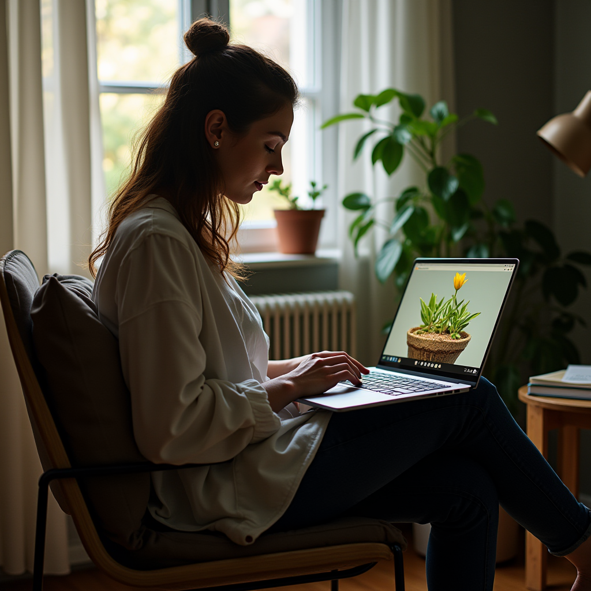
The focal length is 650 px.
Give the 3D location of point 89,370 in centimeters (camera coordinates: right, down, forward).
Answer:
(-30, 11, 95)

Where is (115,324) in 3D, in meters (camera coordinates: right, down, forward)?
(-0.29, 0.05, 1.03)

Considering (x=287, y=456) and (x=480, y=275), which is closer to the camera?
(x=287, y=456)

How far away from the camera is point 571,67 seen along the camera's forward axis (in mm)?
2564

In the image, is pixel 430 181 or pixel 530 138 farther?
pixel 530 138

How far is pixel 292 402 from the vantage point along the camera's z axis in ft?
4.09

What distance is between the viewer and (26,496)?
1.84 metres

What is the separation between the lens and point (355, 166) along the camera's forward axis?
7.66 ft

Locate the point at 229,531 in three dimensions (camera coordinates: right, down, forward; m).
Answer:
(-0.10, 0.35, 0.98)

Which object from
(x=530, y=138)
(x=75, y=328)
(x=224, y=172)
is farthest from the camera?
(x=530, y=138)

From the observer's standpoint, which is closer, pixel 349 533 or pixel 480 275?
pixel 349 533

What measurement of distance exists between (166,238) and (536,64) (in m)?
2.21

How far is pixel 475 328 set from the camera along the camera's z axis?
1.23 meters

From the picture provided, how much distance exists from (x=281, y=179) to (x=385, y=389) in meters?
1.36

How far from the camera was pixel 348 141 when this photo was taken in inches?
91.4

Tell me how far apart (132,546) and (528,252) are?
5.53 ft

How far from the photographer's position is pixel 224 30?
1178mm

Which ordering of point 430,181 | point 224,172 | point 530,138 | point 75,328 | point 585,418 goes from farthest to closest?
point 530,138 > point 430,181 > point 585,418 > point 224,172 > point 75,328

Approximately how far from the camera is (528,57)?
8.63ft

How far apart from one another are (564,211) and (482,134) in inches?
17.6

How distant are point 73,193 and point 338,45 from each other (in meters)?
1.20

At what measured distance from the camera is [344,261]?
91.5 inches

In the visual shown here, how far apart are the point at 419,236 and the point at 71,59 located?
3.79 feet
